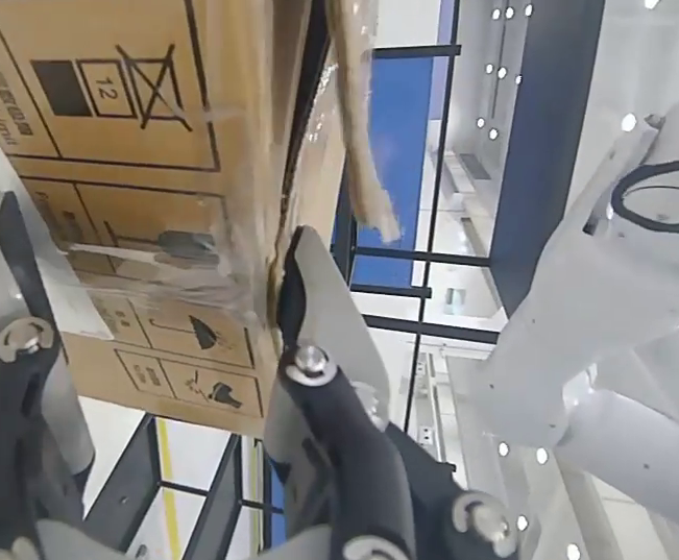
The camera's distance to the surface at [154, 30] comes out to 7 centimetres.
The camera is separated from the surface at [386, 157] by 310 centimetres.
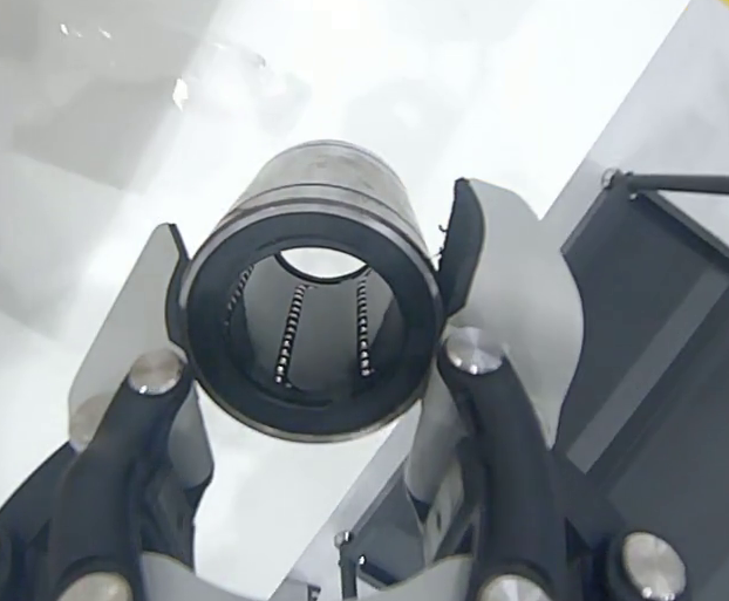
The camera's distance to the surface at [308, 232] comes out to 10 centimetres.
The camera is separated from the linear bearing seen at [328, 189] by 10 centimetres.
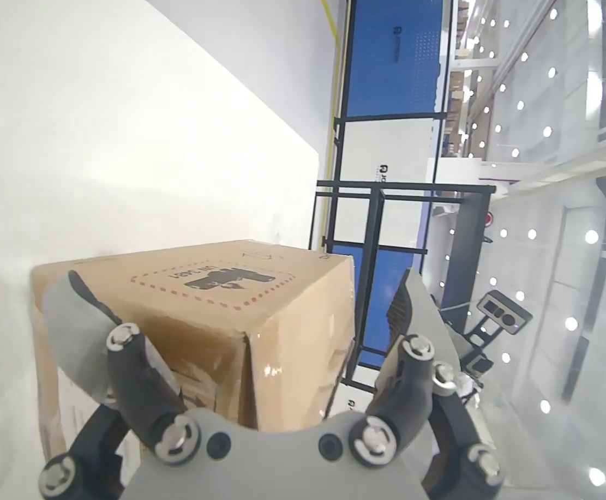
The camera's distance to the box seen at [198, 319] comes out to 11 centimetres.
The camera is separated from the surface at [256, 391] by 11 centimetres.
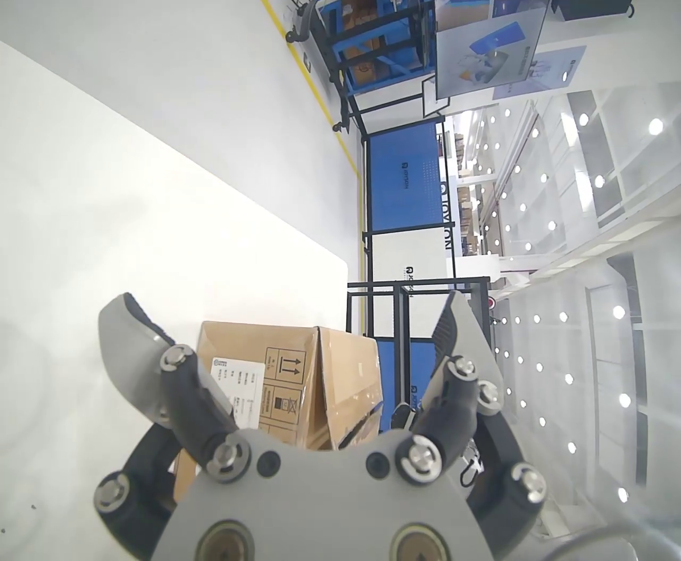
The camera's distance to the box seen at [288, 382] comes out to 24 centimetres.
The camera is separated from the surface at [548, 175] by 374 centimetres.
